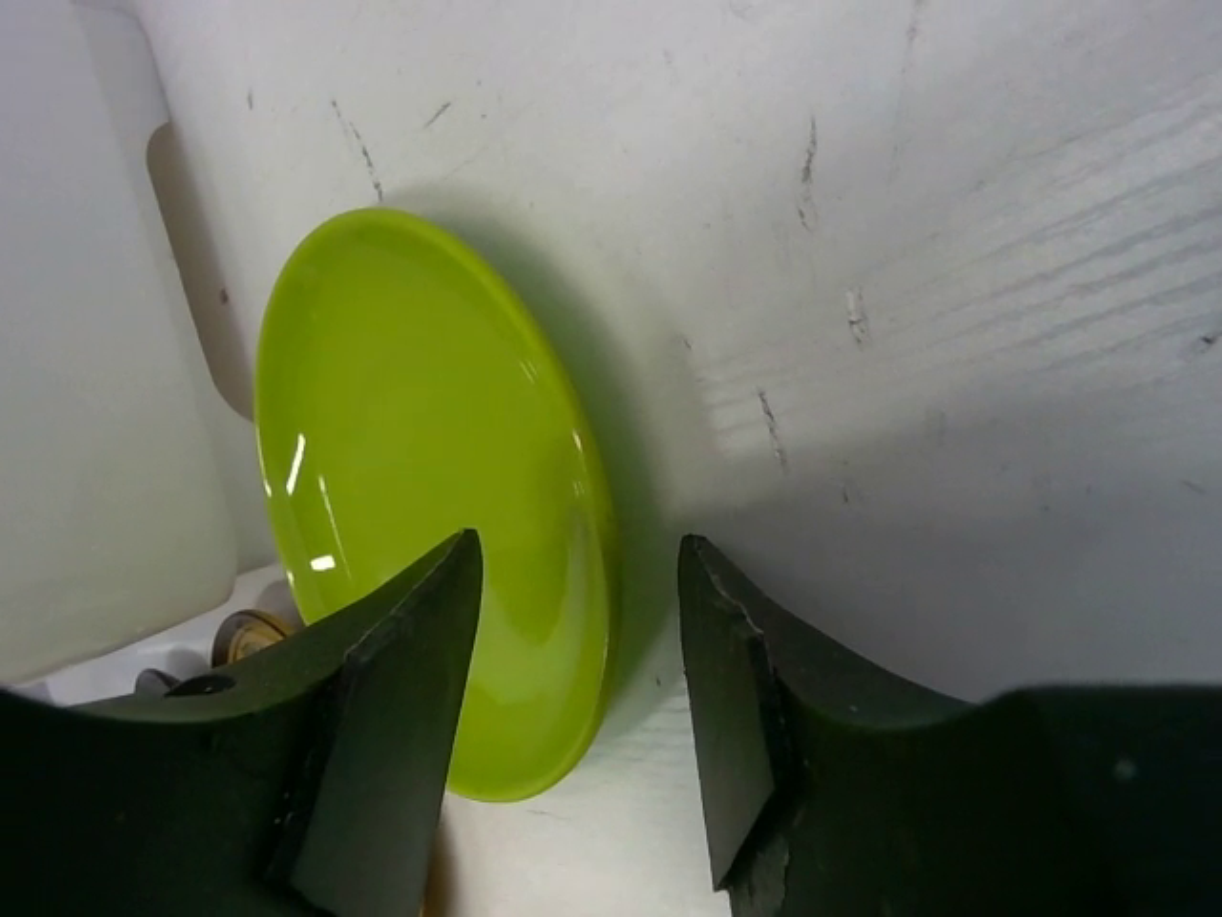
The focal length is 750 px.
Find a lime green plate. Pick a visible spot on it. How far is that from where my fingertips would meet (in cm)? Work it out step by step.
Where the fingertips would meet: pixel (579, 553), depth ≈ 14.9 cm
Lime green plate: pixel (417, 411), depth ≈ 19.5 cm
Ahead = object depth − fingertip depth = 19.5 − 14.9 = 4.6 cm
Right of the fingertips ≈ -4.4 cm
Down from the fingertips ≈ -3.2 cm
Distance = √(ahead² + right² + down²) = √(4.6² + (-4.4)² + (-3.2)²) = 7.1 cm
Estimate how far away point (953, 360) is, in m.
0.11
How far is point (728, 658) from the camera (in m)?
0.09
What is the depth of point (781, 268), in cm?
12.4
